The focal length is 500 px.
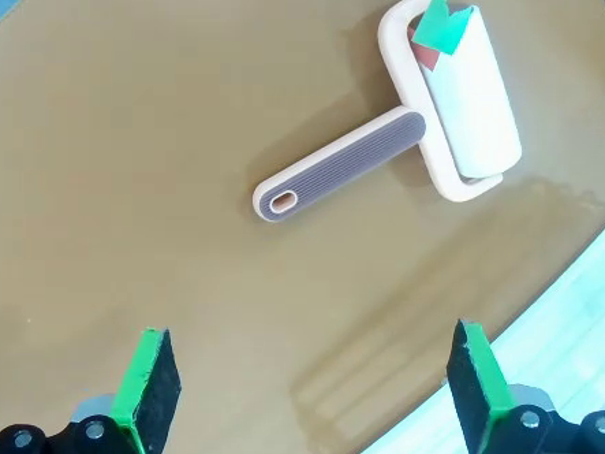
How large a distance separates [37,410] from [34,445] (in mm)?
258

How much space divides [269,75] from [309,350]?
0.198 metres

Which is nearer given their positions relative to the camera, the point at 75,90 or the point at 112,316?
the point at 75,90

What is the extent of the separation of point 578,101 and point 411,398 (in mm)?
293

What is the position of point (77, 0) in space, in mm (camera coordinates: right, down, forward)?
(-122, -121, 229)

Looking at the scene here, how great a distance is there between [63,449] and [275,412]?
0.943ft

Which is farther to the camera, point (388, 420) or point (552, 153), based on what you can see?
point (388, 420)

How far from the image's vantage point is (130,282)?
29.7cm

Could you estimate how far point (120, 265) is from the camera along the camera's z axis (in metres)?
0.291

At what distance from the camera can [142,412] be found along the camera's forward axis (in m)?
0.117

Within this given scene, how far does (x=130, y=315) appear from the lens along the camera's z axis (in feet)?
1.000

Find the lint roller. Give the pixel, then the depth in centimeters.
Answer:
[417,126], 29.7 centimeters

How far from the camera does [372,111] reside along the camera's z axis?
0.307m

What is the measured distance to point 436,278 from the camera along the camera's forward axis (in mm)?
373

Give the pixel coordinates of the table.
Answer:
(116, 97)

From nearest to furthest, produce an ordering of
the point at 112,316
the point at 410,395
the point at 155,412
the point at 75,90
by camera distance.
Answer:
the point at 155,412
the point at 75,90
the point at 112,316
the point at 410,395

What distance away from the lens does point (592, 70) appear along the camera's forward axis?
1.162 ft

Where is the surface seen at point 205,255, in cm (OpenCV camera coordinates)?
(-6.1, 1.8, 30.7)

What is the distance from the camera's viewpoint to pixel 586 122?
1.217ft
